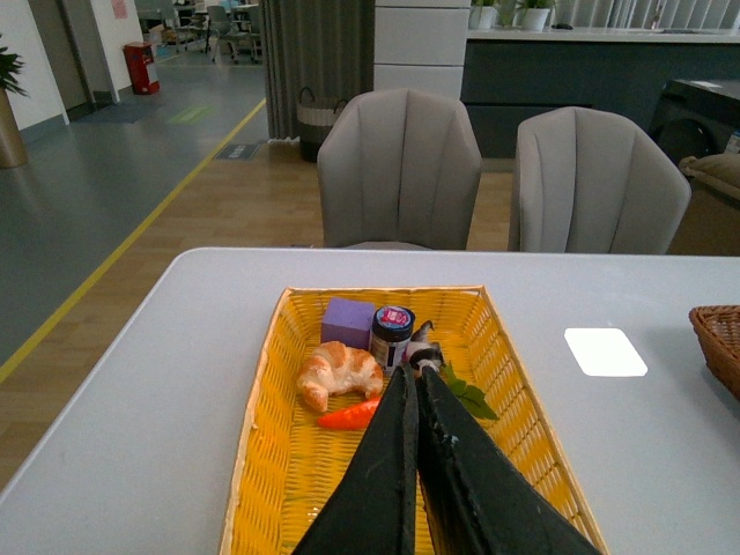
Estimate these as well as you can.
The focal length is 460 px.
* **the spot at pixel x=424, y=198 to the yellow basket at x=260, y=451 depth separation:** 0.854 meters
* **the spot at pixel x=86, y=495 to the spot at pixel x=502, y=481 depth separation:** 0.374 meters
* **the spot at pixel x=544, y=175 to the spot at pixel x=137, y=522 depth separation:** 0.677 meters
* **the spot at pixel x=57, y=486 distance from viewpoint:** 0.449 meters
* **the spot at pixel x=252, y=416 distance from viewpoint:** 0.432 meters
